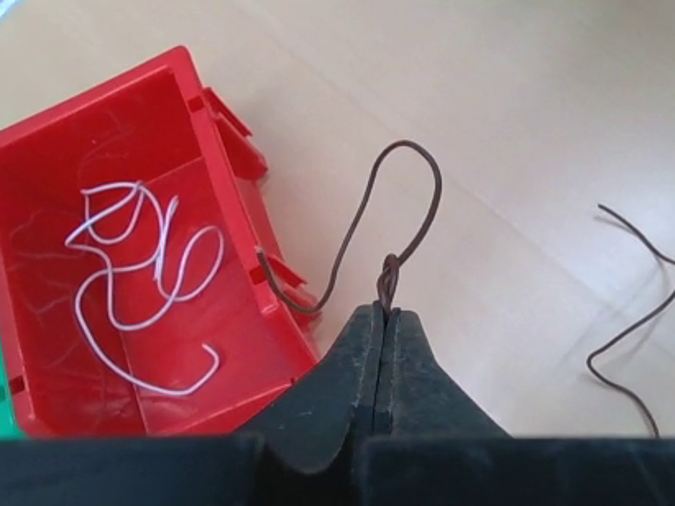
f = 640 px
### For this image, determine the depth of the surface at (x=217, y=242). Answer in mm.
360

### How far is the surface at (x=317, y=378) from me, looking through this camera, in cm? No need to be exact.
10

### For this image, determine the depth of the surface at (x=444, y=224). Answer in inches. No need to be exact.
13

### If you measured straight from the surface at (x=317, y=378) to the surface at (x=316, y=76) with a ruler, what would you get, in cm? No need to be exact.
31

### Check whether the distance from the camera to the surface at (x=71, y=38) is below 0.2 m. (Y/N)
N.

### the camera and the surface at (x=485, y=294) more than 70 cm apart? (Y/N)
N.

